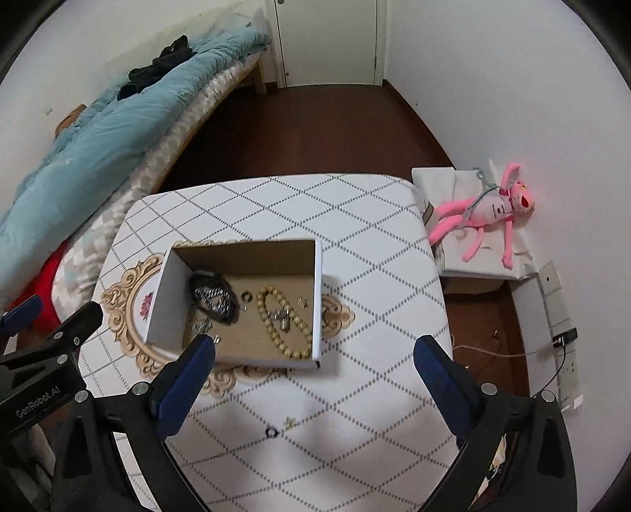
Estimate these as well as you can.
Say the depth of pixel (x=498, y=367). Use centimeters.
The estimated depth of pixel (x=498, y=367) from the camera is 58.5cm.
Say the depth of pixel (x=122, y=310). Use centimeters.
The estimated depth of pixel (x=122, y=310) from the camera is 29.1cm.
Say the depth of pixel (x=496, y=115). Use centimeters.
The estimated depth of pixel (x=496, y=115) from the camera is 54.1cm.
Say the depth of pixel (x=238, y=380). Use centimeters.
The estimated depth of pixel (x=238, y=380) from the camera is 24.5cm.
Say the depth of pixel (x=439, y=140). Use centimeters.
The estimated depth of pixel (x=439, y=140) from the camera is 103.5cm.
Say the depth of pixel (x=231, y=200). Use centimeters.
The estimated depth of pixel (x=231, y=200) from the camera is 38.3cm.
